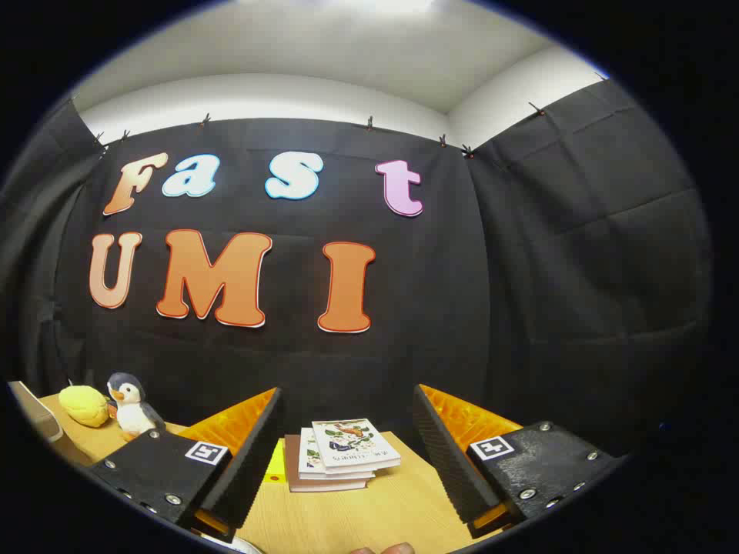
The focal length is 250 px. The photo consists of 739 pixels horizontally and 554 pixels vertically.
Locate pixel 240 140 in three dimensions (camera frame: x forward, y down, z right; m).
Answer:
(0.796, -0.658, -0.510)

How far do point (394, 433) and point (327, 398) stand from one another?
278 millimetres

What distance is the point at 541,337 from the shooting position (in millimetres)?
702

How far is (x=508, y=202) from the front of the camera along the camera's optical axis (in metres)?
0.889

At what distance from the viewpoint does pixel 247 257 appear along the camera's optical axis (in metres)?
0.690

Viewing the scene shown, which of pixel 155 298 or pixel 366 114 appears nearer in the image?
pixel 155 298

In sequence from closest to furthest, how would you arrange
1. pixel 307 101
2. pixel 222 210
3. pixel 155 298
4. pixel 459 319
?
pixel 155 298 < pixel 222 210 < pixel 459 319 < pixel 307 101

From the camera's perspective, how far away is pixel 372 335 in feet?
2.447

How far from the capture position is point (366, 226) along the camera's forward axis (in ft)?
2.739

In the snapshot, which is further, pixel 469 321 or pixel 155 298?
pixel 469 321

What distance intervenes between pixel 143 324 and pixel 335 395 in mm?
666

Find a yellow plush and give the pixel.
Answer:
(84, 406)

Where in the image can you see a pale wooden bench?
[376,512]

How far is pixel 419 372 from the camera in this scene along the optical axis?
760 millimetres

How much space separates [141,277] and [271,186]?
1.887ft

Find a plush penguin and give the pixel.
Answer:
[131, 406]

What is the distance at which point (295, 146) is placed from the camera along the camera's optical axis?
2.793ft

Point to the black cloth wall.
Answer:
(578, 268)

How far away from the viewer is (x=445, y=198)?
3.210ft

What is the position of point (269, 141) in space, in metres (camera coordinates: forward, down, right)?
(0.828, -0.636, -0.385)

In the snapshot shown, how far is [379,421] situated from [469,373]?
37.8 cm
